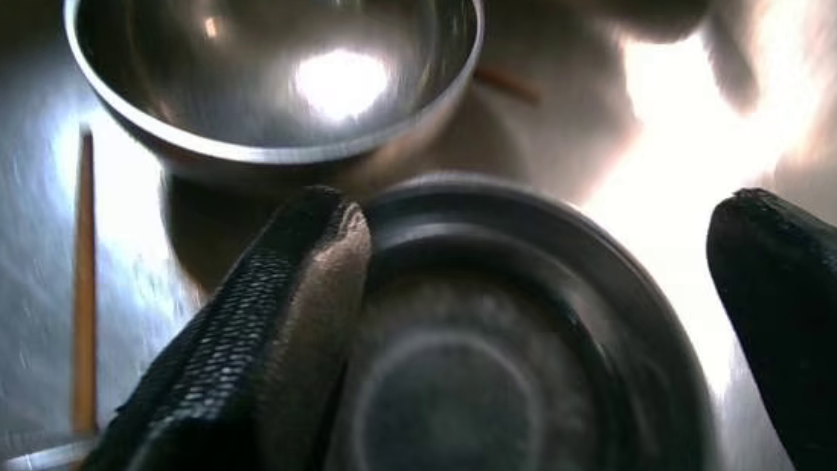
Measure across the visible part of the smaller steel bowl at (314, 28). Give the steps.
True span ≈ 14.6 cm
Edge pixels: (68, 35), (482, 24)
Span in pixels = sqrt((482 - 68)^2 + (35 - 24)^2) = 414 px
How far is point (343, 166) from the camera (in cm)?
21.4
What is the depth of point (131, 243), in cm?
22.6
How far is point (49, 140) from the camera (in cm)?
23.8
